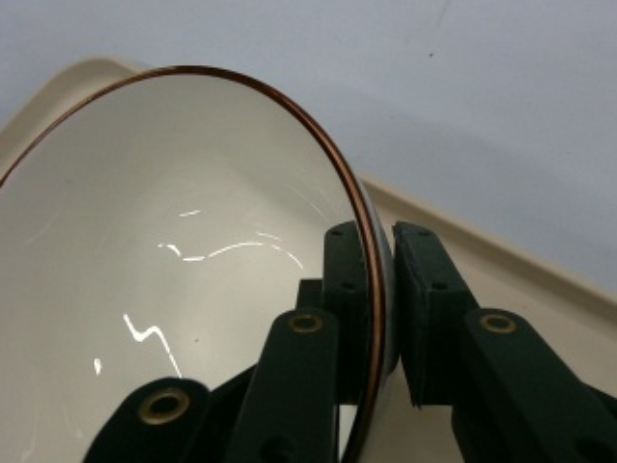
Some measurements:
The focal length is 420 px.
- Between the spot at pixel [423, 39] and the spot at pixel [108, 213], what's closest to the camera?
A. the spot at pixel [423, 39] B. the spot at pixel [108, 213]
- B
- What is the distance between the camera and the spot at pixel [606, 35]?
A. 103mm B. 159mm
- B
- Which of the spot at pixel [89, 176] and the spot at pixel [340, 107] is at the greater distance from the camera?
A. the spot at pixel [89, 176] B. the spot at pixel [340, 107]
- B
- How much distance separates the camera from the spot at pixel [33, 419]?
A. 106mm B. 67mm
- A
- From this vantage point, how far off is the spot at pixel [581, 236]?
A. 276mm B. 133mm
- B
- Q: distance between the spot at pixel [581, 236] and the spot at pixel [33, 419]?
A. 165mm B. 59mm C. 98mm
- A
